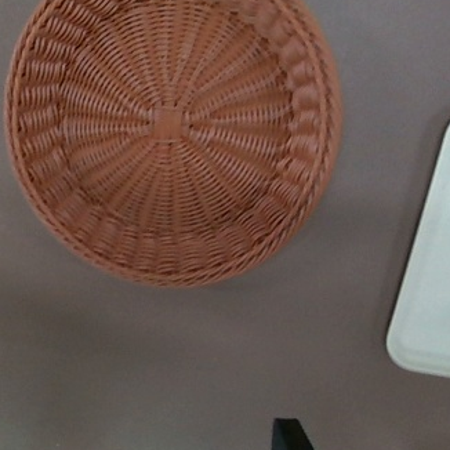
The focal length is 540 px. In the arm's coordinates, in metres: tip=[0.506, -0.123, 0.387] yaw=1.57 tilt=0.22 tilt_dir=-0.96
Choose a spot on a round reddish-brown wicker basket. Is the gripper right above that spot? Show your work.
Round reddish-brown wicker basket: at (174, 105)
Spot straight below the gripper: (215, 196)
Error right in the image: about -0.040 m
Error up in the image: about 0.085 m
Image right, in the arm's axes = (cos(yaw), sin(yaw)) = (cos(1.57), sin(1.57)) = (0.001, 1.000)
Image up, in the arm's axes = (-sin(yaw), cos(yaw)) = (-1.000, 0.001)
Move = error right * image right + error up * image up = -0.040 * (0.001, 1.000) + 0.085 * (-1.000, 0.001) = (-0.085, -0.040) m
Target = tip + move = (0.506, -0.123) + (-0.085, -0.040) = (0.421, -0.163) m
Distance to move = sqrt((-0.085)^2 + (-0.040)^2) = 0.094 m
Lined up (within 0.02 m)? 0.094 >= 0.02, so no
